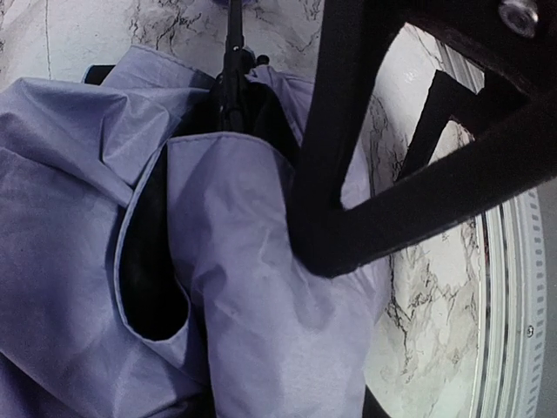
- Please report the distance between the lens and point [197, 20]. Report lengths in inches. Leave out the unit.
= 5.1
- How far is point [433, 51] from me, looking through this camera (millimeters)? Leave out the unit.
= 192
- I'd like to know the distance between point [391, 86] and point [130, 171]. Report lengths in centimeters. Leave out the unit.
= 15.4
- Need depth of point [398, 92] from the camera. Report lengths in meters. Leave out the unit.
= 0.163
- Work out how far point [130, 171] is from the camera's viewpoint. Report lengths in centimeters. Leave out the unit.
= 8.6
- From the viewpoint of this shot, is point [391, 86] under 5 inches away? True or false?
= false
